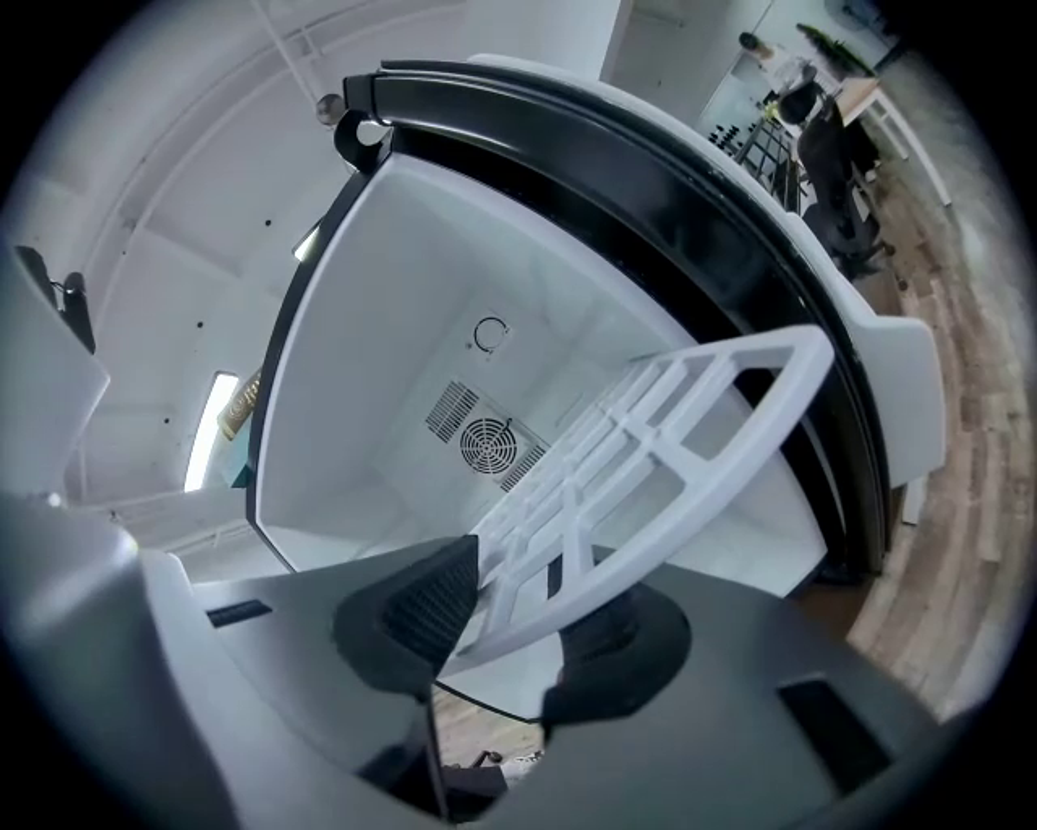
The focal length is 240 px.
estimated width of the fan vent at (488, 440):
0.08 meters.
